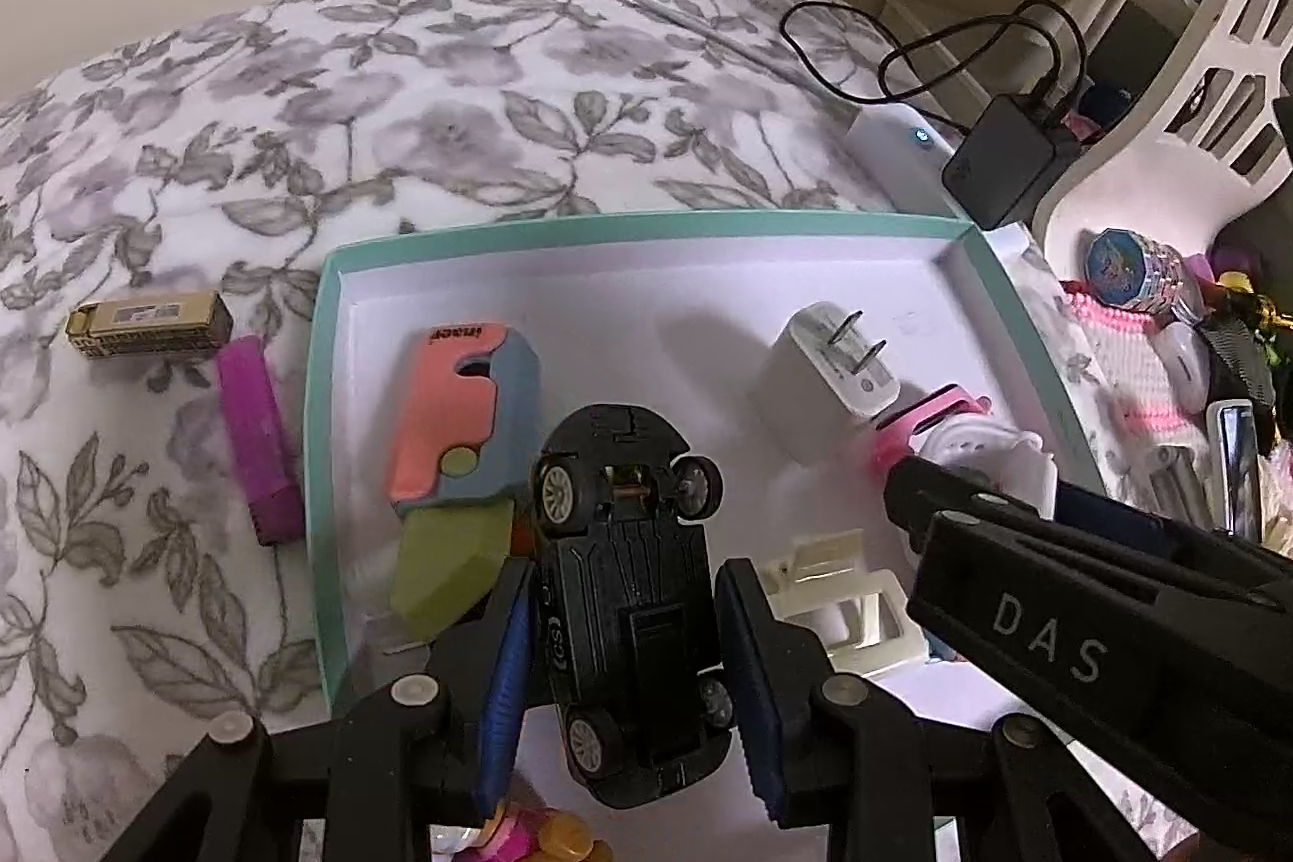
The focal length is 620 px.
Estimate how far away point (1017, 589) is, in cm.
7.5
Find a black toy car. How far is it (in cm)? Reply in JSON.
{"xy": [626, 587], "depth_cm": 10.3}
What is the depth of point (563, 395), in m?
0.217
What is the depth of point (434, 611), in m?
0.140
